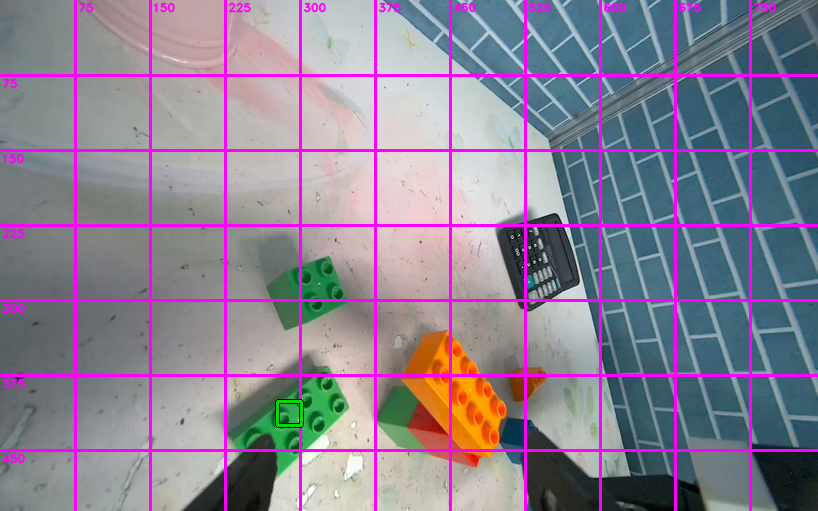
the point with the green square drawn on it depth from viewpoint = 16.9 centimetres.
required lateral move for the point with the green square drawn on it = Left.
